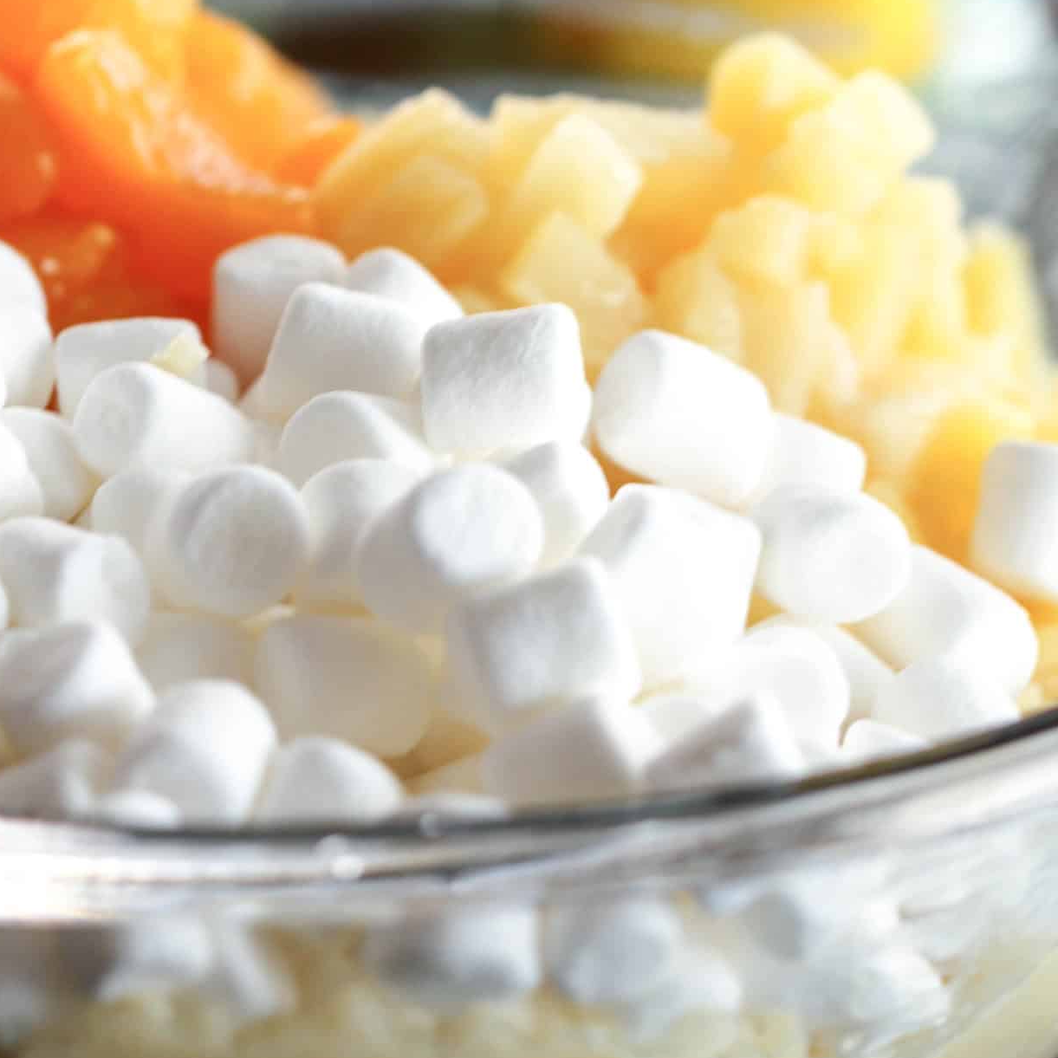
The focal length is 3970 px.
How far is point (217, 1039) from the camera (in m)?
0.289
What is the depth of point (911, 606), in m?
0.327
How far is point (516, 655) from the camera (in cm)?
30.0
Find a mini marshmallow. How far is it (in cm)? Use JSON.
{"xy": [541, 645], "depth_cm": 30.1}
